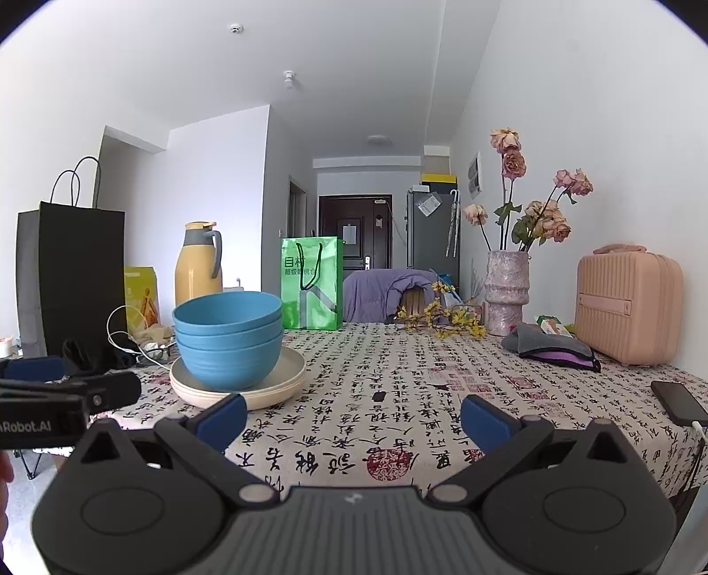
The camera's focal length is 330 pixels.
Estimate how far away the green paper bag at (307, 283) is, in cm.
95.8
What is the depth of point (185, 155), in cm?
299.7
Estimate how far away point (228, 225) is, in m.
3.044
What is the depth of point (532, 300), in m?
1.430
